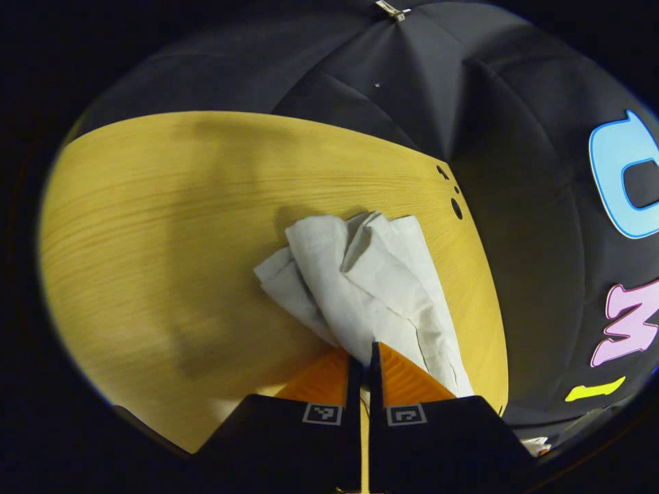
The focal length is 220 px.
Question: Figure out the depth difference between pixel <349, 98> and the closer pixel <301, 208>
[m] Digits only.
Answer: 0.329

Question: In this image, which is closer: pixel <476, 378> or pixel <341, 145>?
Answer: pixel <341, 145>

Question: need distance pixel <476, 378> to pixel <297, 126>
[m] Digits only.
Answer: 0.540

Question: If you measured from the camera, how much farther would pixel <319, 210> be than pixel <226, 333>, in m? Digits only.
Answer: 0.075

